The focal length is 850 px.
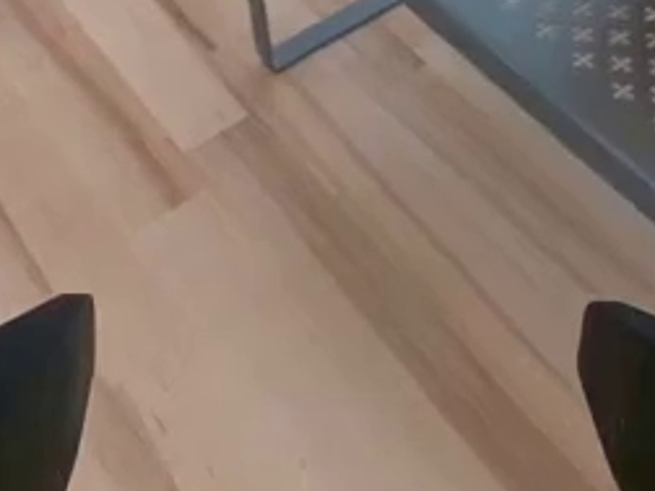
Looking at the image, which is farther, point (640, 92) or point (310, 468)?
point (310, 468)

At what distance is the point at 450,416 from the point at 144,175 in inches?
7.69

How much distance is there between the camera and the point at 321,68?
1.522ft

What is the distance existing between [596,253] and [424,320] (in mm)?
88

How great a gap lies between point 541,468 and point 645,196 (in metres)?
0.153

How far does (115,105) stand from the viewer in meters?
0.457

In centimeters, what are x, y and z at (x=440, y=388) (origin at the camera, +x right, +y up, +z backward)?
(4.8, -6.1, -37.4)

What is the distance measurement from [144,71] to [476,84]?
186 mm

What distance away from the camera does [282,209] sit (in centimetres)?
42.1

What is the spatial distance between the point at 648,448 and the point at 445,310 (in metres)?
0.293

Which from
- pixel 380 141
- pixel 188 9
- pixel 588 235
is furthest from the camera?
pixel 188 9

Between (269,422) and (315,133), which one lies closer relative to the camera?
(269,422)

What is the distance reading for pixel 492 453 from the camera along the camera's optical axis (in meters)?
0.359

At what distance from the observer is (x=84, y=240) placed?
1.363 ft

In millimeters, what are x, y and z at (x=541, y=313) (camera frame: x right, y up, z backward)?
(96, -30, -389)

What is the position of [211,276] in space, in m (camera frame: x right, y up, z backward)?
(-0.056, -0.015, -0.403)

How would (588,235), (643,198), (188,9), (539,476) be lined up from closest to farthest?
(643,198), (539,476), (588,235), (188,9)

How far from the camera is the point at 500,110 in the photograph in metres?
0.446

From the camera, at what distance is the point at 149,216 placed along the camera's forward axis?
16.58 inches

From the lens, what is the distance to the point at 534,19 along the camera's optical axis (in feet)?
0.890

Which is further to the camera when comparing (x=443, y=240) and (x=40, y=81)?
(x=40, y=81)

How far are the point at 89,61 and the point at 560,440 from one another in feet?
1.050

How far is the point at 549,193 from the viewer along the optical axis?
16.51 inches
